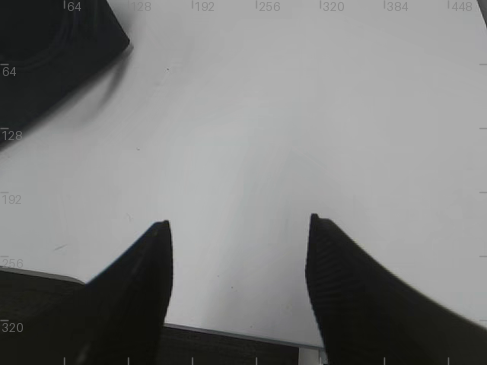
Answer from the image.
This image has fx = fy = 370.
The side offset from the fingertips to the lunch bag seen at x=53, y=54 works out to 180 millimetres to the left.
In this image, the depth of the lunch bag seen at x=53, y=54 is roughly 373 millimetres.
